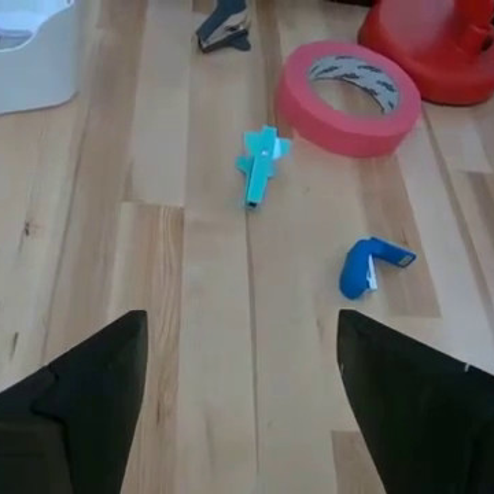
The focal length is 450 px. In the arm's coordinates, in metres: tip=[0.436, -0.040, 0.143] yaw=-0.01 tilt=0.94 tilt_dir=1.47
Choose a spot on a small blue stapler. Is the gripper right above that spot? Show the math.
Small blue stapler: at (365, 265)
Going straight down, the gripper lands at: (189, 443)
Offset right in the picture ≈ 0.112 m
Offset up in the picture ≈ 0.108 m
Picture right, in the arm's axes = (cos(yaw), sin(yaw)) = (cos(-0.01), sin(-0.01)) = (1.000, -0.010)
Picture up, in the arm's axes = (-sin(yaw), cos(yaw)) = (0.010, 1.000)
Move = offset right * picture right + offset up * picture up = 0.112 * (1.000, -0.010) + 0.108 * (0.010, 1.000) = (0.113, 0.107) m
Target = tip + move = (0.436, -0.040) + (0.113, 0.107) = (0.549, 0.067) m
Distance to move = sqrt(0.113^2 + 0.107^2) = 0.156 m
Lined up (within 0.02 m)? 0.156 >= 0.02, so no
